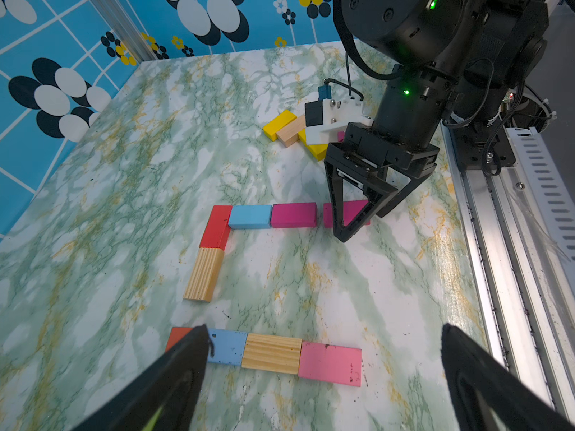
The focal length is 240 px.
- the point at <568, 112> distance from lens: 29.7 centimeters
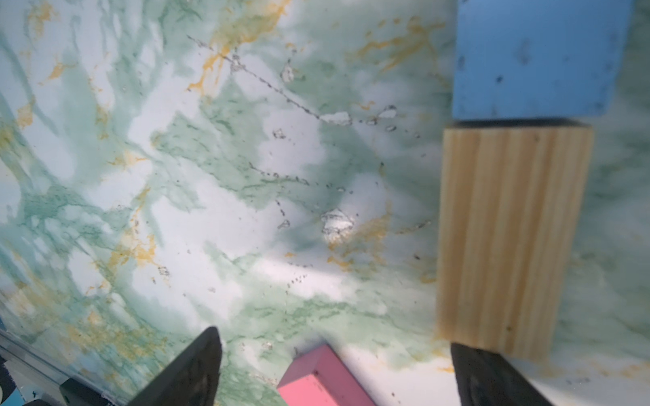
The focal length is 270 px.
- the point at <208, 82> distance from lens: 10.6 centimeters
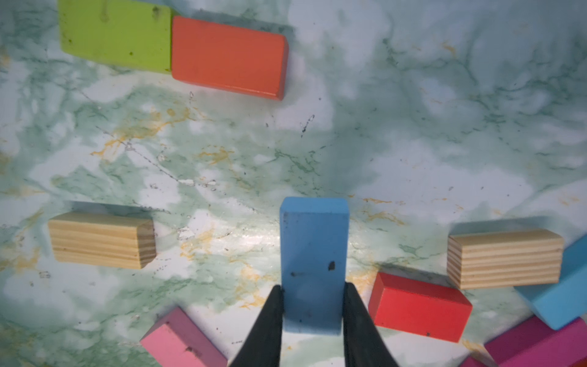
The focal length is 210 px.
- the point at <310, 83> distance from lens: 12.6 centimeters
